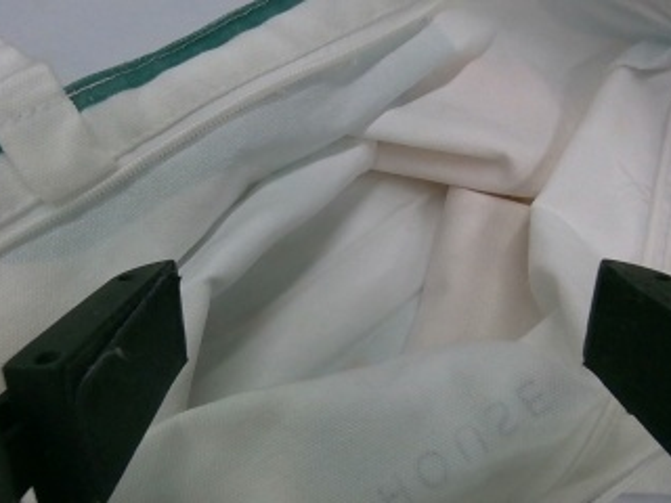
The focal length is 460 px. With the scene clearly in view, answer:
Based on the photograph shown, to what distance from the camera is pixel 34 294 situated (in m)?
0.14

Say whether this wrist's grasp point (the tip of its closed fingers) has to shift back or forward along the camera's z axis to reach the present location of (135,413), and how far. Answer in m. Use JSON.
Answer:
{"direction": "back", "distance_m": 0.038}

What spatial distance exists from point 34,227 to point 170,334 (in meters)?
0.08

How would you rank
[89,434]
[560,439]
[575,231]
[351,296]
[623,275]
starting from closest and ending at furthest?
1. [89,434]
2. [623,275]
3. [560,439]
4. [575,231]
5. [351,296]

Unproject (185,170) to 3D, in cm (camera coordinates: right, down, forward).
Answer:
(-5.0, -2.7, 15.2)

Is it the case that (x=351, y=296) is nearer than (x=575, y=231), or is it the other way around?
(x=575, y=231)

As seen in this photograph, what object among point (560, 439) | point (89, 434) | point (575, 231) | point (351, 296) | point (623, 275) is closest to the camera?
point (89, 434)

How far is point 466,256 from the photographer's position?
0.19 meters

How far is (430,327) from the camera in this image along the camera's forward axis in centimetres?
17.9

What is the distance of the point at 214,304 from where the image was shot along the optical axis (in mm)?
186

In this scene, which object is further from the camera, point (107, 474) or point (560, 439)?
point (560, 439)

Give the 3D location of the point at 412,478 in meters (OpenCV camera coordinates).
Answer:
(0.020, 0.059, 0.117)

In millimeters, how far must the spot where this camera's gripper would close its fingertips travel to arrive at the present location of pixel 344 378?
37

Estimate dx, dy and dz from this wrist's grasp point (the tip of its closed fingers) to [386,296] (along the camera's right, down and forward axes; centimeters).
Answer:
(1.2, 1.2, 8.6)

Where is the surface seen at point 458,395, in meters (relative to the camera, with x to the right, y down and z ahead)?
(0.034, 0.040, 0.125)

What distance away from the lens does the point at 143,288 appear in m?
0.08

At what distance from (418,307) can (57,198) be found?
0.14m

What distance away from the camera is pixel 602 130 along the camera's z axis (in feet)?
0.64

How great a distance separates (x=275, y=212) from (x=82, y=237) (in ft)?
0.21

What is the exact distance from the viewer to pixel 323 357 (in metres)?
0.19

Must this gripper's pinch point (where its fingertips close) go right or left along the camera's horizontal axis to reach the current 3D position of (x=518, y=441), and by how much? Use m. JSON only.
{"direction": "right", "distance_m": 0.038}

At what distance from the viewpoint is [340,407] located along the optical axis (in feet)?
0.42

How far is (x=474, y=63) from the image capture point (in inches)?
8.58

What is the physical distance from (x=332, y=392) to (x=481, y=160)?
12.0 centimetres

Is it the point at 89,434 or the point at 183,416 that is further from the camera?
the point at 183,416

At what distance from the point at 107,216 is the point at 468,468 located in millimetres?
131

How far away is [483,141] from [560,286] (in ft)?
0.24
